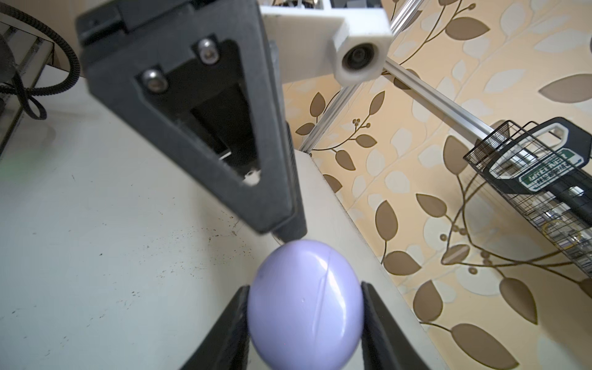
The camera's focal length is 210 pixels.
Q1. How far is the glossy lilac egg-shaped case at (304, 307) away from point (331, 98)?
(A) 82 cm (B) 22 cm (C) 43 cm
A1. A

Q2. what depth is the glossy lilac egg-shaped case at (304, 307) at
(A) 6 cm (B) 8 cm (C) 12 cm
A2. B

Q3. What's the camera depth reading for point (138, 274)?
(A) 13 cm (B) 25 cm (C) 7 cm
A3. B

Q4. Compute the norm of the vector from point (138, 274) to point (388, 316).
(A) 29 cm (B) 14 cm (C) 7 cm
A4. A

Q5. Can you tell me whether point (331, 98) or point (89, 211) is closer to the camera?
(A) point (89, 211) (B) point (331, 98)
A5. A

Q6. Which object lies further away from the lens, point (311, 53) or point (549, 182)?
(A) point (311, 53) (B) point (549, 182)
A6. B

Q7. What's the depth to point (388, 316)?
(A) 16 cm (B) 33 cm (C) 4 cm (D) 8 cm
A7. D

